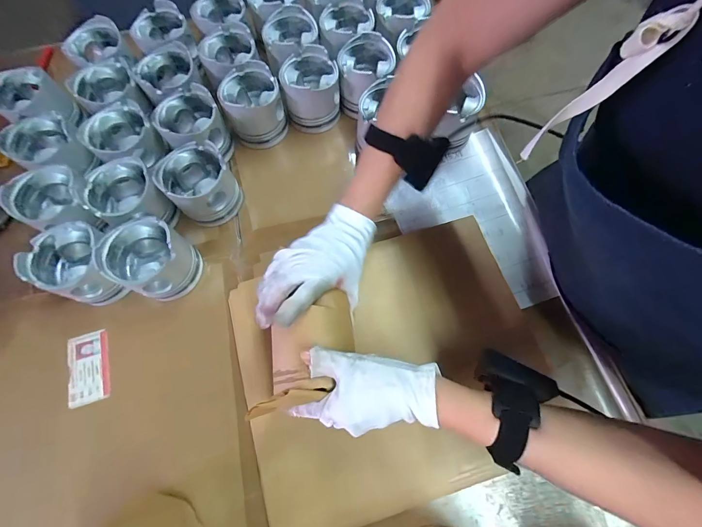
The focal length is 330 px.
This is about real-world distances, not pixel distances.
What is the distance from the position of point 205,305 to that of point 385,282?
268 millimetres

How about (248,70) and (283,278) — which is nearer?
(283,278)

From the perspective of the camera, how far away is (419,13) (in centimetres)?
57.8

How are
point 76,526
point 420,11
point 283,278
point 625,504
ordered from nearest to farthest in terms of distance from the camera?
point 625,504 < point 283,278 < point 76,526 < point 420,11

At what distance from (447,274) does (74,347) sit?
1.738 feet

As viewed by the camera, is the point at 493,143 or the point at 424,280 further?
the point at 493,143

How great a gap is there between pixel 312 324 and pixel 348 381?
71 mm

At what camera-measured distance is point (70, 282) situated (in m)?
0.404

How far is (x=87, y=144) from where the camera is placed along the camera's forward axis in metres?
0.458

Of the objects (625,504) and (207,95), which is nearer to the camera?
(625,504)

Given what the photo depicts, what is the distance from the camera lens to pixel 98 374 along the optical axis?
438 millimetres

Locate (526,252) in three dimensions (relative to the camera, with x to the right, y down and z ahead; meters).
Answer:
(0.263, -0.016, 0.491)

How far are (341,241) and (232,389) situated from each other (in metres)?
0.251

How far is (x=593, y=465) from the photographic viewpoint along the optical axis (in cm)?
24.4

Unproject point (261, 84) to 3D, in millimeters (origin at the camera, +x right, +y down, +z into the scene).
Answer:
(-150, -301, 550)

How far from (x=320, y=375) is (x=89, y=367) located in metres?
0.345

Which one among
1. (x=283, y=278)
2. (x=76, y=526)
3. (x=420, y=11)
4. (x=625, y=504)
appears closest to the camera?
(x=625, y=504)

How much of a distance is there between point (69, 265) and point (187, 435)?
0.290m

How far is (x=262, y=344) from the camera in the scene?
424 mm

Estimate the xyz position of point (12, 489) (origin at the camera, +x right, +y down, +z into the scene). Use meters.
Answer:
(-0.449, 0.301, 0.435)

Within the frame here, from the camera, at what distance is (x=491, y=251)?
48.5 centimetres

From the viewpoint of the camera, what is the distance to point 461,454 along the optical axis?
38.0 centimetres

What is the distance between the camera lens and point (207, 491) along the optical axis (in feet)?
1.282
